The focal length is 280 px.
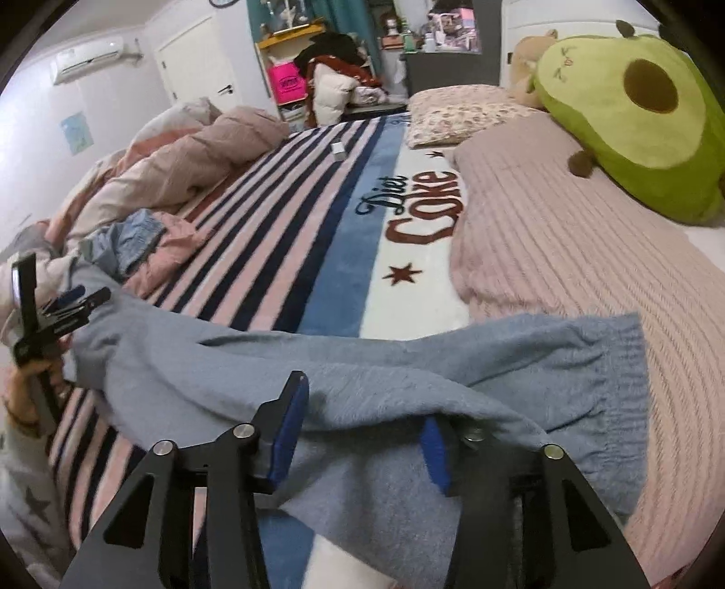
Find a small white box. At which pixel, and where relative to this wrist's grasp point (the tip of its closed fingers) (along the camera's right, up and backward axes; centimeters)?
[338, 150], offset (-4.7, 43.5, -49.5)

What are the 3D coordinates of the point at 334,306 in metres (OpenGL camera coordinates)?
(-0.023, 0.002, -0.292)

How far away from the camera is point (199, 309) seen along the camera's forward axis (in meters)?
0.339

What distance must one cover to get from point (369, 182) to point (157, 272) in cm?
42.1

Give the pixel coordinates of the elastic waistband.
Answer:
[612, 363]

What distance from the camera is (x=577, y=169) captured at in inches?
8.98

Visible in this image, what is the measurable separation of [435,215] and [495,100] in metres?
0.602

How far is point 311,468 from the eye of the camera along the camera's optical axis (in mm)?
154

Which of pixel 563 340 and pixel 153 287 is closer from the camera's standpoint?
pixel 563 340

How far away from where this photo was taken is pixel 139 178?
1.701 feet

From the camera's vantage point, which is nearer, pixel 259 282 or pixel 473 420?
pixel 473 420

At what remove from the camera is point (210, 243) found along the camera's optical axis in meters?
0.470

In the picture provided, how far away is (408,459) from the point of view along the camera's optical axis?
0.136 metres

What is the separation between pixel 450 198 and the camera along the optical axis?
379mm

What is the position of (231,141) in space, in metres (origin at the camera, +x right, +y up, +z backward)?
(-0.377, 0.504, -0.675)

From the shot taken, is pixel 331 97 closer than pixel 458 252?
No

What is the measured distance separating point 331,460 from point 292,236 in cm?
33.6

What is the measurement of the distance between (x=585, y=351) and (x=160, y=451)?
0.624 feet

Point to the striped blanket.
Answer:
[290,218]

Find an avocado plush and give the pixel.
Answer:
(635,100)

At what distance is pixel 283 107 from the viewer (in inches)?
81.41
